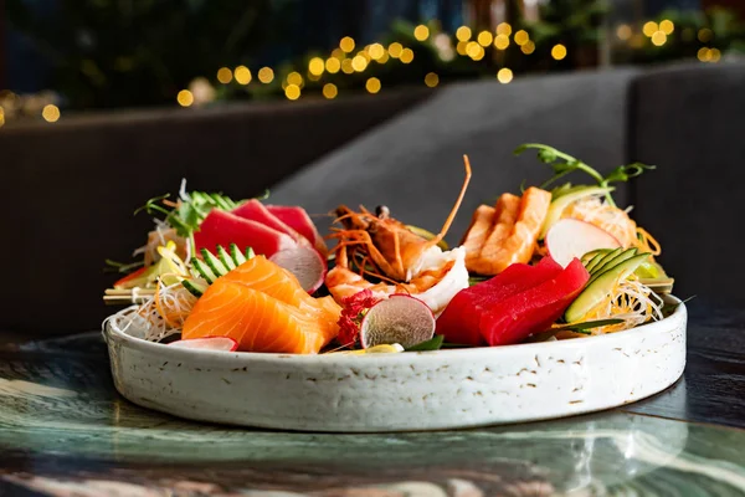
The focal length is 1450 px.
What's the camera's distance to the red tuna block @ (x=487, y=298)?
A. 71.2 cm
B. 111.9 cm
A

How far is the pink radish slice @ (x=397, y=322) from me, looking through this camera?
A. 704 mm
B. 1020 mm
A

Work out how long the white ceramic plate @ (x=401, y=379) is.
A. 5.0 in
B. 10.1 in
B

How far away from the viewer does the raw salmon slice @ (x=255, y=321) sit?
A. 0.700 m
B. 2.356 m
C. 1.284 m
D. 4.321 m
A

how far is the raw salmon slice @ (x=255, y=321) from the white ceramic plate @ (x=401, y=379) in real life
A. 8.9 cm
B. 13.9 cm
A

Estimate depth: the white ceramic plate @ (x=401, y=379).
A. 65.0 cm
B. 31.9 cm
A

